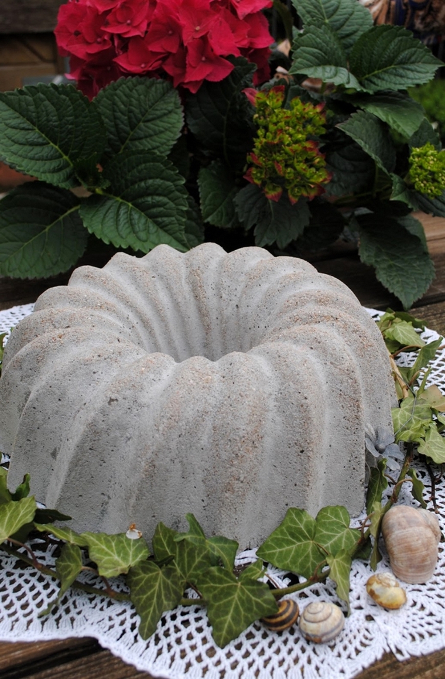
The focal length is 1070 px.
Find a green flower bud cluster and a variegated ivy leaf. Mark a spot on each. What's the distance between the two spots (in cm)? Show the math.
Green flower bud cluster: pixel (287, 146), depth: about 78.2 cm
Variegated ivy leaf: pixel (234, 602), depth: about 50.2 cm
Difference in the image plane: about 26.8 cm
Depth difference = 78.2 - 50.2 = 28.0 cm
Total distance = sqrt(difference in the image plane^2 + depth difference^2) = sqrt(26.8^2 + 28.0^2) = 38.8 cm
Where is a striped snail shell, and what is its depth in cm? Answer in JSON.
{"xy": [321, 621], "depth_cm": 50.2}
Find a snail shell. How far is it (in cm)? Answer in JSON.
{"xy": [411, 542], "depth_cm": 53.0}
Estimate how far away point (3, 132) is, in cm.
79.0
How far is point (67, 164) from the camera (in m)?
0.823
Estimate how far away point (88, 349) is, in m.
0.598
